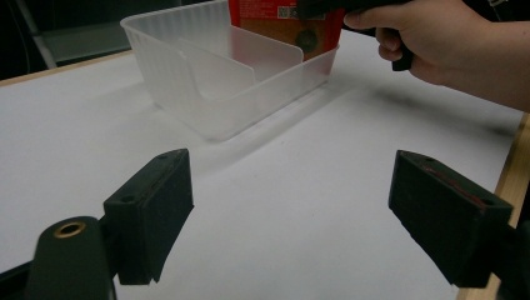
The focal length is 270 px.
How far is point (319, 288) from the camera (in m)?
0.168
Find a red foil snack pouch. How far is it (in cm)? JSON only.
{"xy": [265, 16], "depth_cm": 34.5}
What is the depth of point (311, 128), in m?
0.296
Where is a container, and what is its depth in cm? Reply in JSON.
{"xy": [223, 74], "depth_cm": 29.0}
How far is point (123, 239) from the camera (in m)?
0.065
